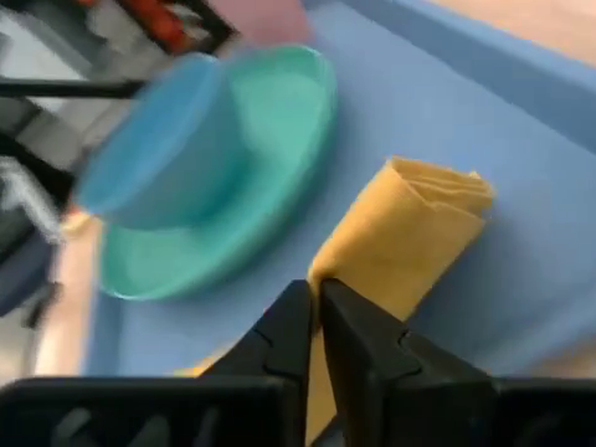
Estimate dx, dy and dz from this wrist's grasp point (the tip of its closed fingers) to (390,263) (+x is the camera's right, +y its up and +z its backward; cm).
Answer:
(2.4, 0.7, -1.4)

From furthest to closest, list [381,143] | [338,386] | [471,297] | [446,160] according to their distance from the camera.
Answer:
[381,143]
[446,160]
[471,297]
[338,386]

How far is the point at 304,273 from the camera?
0.236 m

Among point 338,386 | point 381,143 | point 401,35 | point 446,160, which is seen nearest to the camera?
point 338,386

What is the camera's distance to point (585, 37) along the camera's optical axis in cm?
21.4

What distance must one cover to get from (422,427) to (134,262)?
33.4 centimetres

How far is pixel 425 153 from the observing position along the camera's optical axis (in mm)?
232

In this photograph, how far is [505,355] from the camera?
0.462ft

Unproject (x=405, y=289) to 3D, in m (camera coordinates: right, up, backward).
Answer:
(0.035, -0.022, -0.134)

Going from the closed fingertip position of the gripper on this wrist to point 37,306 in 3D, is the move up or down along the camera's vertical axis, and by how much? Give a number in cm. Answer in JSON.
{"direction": "down", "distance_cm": 7.7}

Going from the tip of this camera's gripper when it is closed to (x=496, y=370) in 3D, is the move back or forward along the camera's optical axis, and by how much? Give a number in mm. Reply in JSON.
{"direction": "forward", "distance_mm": 30}

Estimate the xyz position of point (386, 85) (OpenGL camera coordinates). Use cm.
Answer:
(6.3, 9.9, -29.2)

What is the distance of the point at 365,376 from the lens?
0.231 feet

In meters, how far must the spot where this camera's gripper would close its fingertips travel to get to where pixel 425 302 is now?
0.091

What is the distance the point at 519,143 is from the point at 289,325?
0.571 ft

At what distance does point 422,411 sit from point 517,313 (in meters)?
0.127

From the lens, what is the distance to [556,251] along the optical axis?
16.1 cm

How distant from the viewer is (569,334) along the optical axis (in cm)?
13.2

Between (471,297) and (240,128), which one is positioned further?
(240,128)

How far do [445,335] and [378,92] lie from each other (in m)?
0.188

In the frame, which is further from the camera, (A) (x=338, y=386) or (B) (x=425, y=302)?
(B) (x=425, y=302)

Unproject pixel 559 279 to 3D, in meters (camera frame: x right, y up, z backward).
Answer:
(0.098, -0.021, -0.155)

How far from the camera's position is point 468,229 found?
0.143 m

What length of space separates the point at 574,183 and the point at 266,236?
0.156 metres

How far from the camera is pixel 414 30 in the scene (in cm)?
28.9

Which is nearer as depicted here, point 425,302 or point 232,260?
point 425,302

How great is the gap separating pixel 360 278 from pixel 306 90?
0.778ft
